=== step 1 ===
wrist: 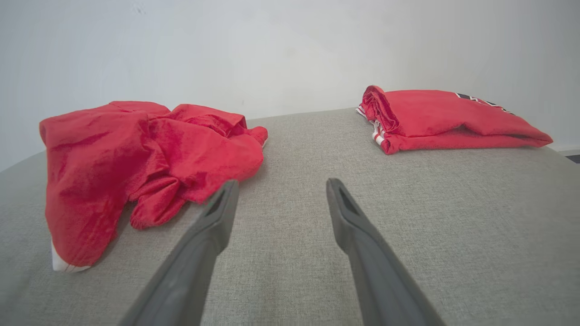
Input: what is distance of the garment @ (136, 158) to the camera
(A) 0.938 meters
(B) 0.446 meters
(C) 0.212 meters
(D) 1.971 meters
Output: (C)
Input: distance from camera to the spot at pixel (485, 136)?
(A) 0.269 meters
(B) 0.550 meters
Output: (A)
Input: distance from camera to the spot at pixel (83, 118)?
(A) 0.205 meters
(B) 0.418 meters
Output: (A)
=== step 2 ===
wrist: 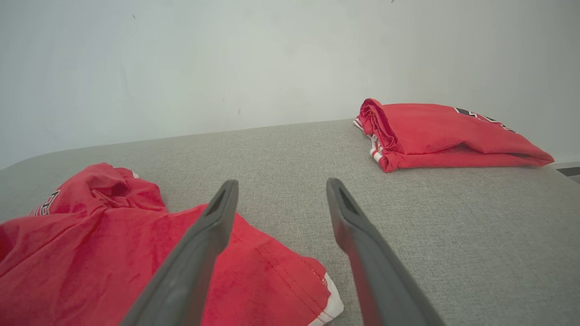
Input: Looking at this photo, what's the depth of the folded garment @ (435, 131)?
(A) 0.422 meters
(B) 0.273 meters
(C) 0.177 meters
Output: (B)
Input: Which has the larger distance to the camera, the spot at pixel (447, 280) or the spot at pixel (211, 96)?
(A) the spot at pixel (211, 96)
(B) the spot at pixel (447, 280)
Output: (A)
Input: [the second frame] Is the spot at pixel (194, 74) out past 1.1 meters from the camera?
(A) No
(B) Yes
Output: (A)
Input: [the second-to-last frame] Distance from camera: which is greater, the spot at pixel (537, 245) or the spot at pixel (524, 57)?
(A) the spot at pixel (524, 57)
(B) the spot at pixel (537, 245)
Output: (A)
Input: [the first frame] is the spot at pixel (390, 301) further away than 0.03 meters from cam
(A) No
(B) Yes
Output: (B)
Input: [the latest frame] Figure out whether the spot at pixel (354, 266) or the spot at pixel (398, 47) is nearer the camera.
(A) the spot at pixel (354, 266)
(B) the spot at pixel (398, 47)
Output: (A)
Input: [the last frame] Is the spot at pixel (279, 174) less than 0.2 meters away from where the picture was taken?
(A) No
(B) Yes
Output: (A)
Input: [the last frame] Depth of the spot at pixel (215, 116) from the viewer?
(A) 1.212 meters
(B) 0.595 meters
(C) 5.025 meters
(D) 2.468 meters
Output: (B)
